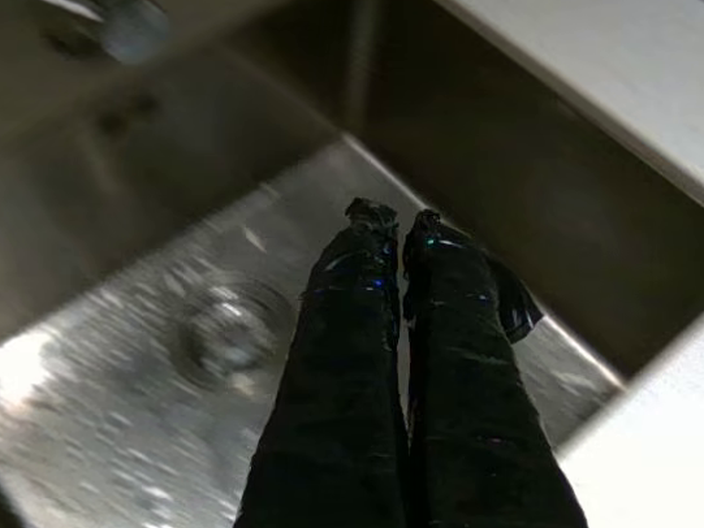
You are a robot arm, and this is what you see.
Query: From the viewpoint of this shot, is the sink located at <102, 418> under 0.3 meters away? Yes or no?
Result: no
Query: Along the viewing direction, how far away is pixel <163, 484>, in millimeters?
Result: 653
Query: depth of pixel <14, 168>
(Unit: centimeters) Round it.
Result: 59
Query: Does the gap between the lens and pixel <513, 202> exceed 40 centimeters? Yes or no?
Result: yes
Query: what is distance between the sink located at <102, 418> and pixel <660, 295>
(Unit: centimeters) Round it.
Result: 45
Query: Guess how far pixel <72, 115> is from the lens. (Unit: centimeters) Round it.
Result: 59
